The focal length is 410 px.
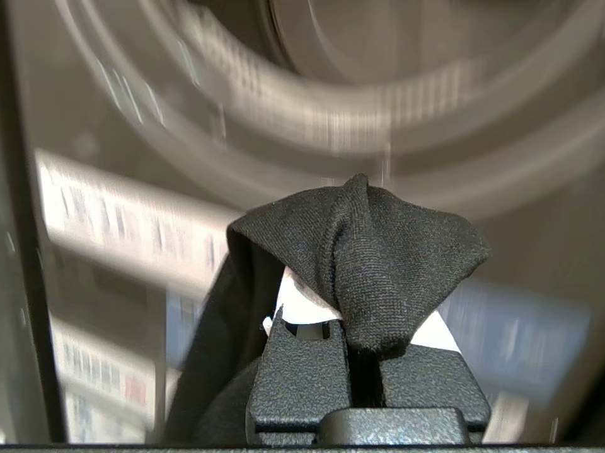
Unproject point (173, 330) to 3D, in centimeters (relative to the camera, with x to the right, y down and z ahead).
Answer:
(-15.0, 12.1, 47.9)

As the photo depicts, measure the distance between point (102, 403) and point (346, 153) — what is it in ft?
1.713

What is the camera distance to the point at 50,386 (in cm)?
71.3

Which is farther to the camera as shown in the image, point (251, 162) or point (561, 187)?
point (251, 162)

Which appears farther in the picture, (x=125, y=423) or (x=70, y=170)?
(x=125, y=423)

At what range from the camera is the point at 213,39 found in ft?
1.192

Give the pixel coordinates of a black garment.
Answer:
[357, 251]

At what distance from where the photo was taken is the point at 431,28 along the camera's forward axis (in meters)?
0.310

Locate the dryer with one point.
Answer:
[344,114]

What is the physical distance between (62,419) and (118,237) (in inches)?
20.87

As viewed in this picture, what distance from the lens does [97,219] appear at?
45.2 centimetres

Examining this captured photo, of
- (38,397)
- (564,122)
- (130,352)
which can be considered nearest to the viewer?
(564,122)

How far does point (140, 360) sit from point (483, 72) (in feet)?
1.638

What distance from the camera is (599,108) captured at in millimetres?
287

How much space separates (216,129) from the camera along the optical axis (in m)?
0.388

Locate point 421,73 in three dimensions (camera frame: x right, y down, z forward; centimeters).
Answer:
(9.4, -12.1, 32.3)

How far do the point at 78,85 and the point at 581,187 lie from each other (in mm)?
451

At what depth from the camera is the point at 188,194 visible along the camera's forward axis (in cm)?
39.6

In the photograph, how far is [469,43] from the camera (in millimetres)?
304
